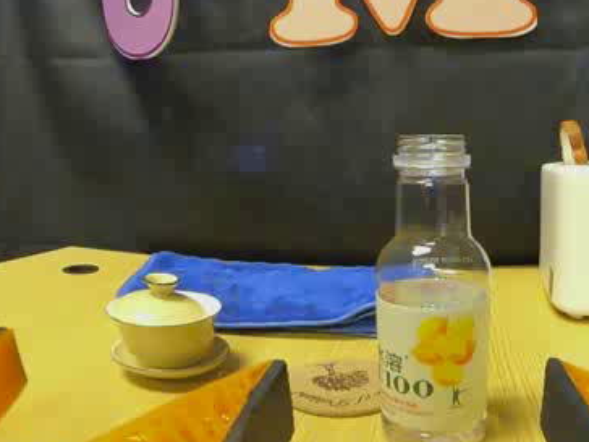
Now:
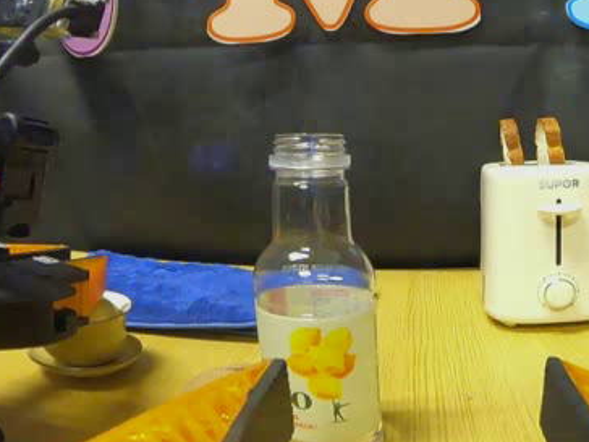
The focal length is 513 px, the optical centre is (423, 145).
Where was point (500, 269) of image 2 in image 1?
[568, 264]
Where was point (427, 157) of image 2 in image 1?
[490, 158]
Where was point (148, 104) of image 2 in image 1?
[206, 107]
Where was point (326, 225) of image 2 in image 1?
[447, 221]
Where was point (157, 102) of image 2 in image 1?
[217, 104]
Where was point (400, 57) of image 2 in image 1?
[461, 61]
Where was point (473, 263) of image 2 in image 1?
[532, 260]
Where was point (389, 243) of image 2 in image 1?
hidden
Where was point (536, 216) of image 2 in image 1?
out of view
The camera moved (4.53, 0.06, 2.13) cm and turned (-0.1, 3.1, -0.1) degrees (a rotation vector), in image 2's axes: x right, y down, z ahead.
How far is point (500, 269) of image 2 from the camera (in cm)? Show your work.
Match in image 1: (568, 264)
Lens distortion: too large to triangulate
Estimated depth ≈ 45.5 cm
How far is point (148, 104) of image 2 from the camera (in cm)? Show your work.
Match in image 1: (206, 107)
Lens distortion: too large to triangulate
Estimated depth ≈ 67.9 cm
